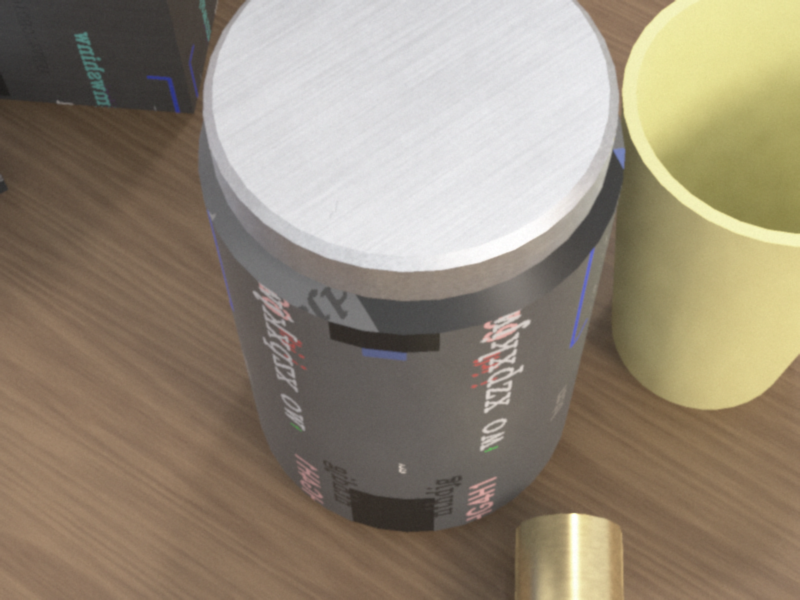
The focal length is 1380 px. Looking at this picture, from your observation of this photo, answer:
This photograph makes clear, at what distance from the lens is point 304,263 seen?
253mm

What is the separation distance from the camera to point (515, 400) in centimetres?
30.1

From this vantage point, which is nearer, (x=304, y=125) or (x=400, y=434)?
(x=304, y=125)

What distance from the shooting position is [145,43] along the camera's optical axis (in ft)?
1.317

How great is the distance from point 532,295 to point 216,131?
6.7 centimetres

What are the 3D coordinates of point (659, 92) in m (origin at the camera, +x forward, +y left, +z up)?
(0.330, -0.062, 0.050)

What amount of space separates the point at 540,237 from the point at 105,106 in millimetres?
223

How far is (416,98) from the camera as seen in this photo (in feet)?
0.854

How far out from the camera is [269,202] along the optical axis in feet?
0.819

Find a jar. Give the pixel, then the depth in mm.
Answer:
(411, 239), 245 mm

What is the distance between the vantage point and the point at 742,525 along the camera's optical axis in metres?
0.366

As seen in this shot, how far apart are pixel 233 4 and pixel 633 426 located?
0.192 meters

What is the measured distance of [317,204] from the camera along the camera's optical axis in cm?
24.9

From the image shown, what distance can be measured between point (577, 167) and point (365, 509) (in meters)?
0.131

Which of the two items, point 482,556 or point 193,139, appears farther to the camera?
point 193,139

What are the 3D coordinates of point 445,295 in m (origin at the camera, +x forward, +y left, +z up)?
(0.254, -0.008, 0.001)

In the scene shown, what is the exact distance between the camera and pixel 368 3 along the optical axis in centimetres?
27.1

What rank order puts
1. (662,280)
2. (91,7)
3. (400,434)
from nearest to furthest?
(400,434) → (662,280) → (91,7)
